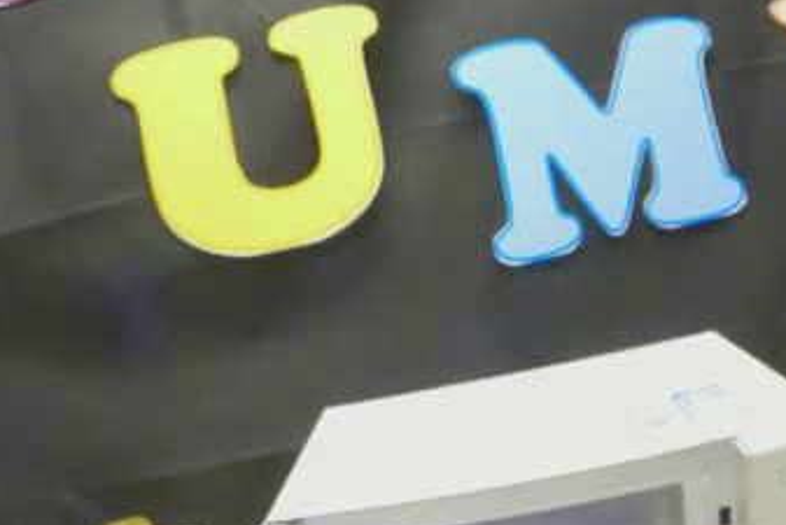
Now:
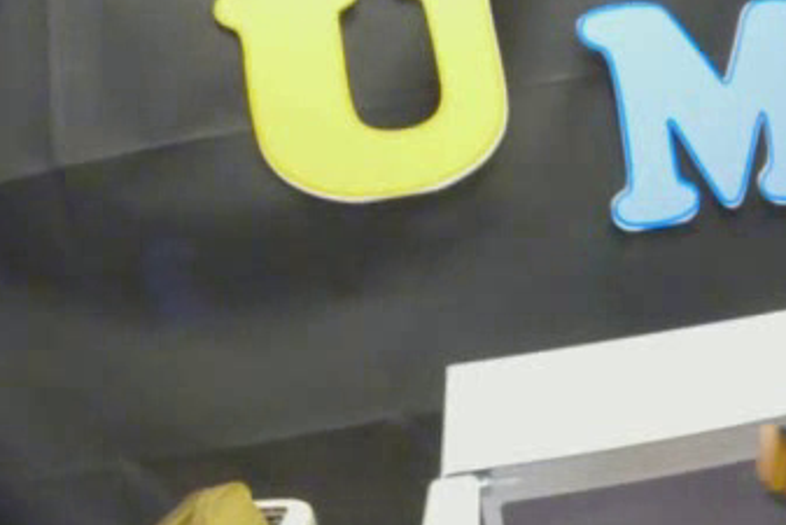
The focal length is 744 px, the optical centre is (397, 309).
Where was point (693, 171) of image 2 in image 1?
[575, 203]
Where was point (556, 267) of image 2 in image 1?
[444, 303]
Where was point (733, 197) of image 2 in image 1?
[618, 225]
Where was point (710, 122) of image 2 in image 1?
[591, 153]
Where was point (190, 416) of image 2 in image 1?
[121, 450]
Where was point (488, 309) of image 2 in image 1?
[382, 346]
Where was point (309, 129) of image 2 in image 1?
[200, 191]
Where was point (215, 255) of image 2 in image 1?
[128, 309]
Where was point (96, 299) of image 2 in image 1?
[31, 352]
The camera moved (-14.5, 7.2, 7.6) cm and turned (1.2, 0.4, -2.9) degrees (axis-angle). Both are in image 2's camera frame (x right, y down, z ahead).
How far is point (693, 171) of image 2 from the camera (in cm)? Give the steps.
In image 1: (575, 203)
Lens distortion: too large to triangulate
Depth by eye ≈ 88.8 cm
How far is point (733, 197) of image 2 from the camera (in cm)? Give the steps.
In image 1: (618, 225)
Lens distortion: too large to triangulate
Depth by eye ≈ 88.7 cm
